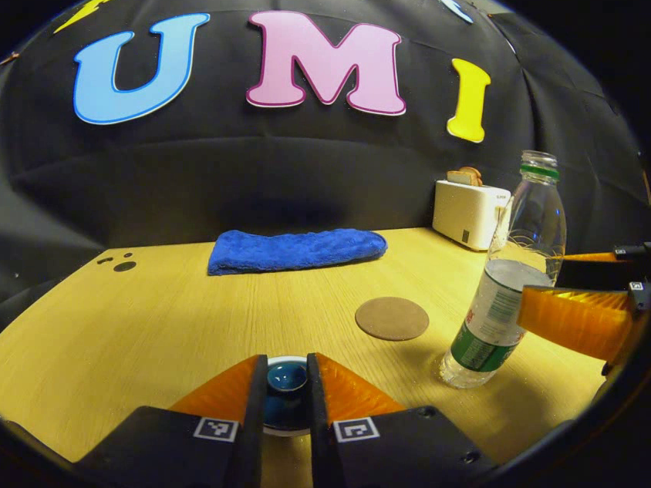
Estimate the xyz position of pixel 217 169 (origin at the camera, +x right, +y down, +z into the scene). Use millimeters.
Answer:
(-221, -181, 454)

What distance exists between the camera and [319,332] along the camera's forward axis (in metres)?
0.265

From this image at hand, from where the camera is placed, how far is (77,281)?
0.306 meters

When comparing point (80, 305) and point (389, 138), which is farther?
point (389, 138)

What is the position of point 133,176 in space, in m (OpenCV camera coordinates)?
(-0.415, -0.176, 0.397)

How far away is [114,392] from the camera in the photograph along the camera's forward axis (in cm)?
12.3

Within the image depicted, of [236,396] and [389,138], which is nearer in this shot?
[236,396]

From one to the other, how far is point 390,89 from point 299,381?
613 mm

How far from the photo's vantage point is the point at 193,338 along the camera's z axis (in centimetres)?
23.4

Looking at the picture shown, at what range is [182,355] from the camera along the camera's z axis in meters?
0.203

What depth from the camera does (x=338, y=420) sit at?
7.1 centimetres

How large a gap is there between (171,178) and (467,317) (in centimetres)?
56.5

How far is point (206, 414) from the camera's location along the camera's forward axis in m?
0.064

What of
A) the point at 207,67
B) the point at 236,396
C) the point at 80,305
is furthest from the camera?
the point at 207,67

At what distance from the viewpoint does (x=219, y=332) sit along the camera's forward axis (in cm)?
25.1

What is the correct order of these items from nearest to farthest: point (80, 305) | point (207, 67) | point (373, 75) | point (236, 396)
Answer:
point (236, 396) → point (80, 305) → point (207, 67) → point (373, 75)

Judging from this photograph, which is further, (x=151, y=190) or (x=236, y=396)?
(x=151, y=190)

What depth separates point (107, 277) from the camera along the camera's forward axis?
0.351m

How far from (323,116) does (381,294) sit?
41.0cm

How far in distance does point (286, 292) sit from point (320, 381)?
25.9cm

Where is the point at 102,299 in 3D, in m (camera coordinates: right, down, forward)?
(-0.364, 0.109, 0.271)

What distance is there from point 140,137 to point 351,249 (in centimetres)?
51.3

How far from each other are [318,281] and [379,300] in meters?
0.113
